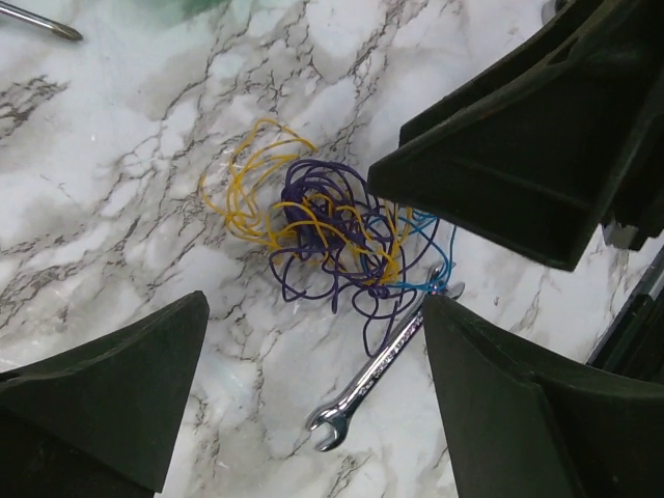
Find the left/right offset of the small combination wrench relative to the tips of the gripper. 0.3 inches to the right or so.
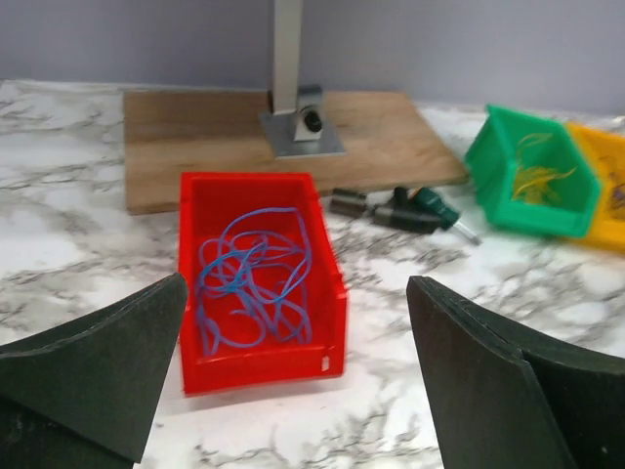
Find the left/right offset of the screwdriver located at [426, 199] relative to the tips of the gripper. 5.4 inches to the right or so.
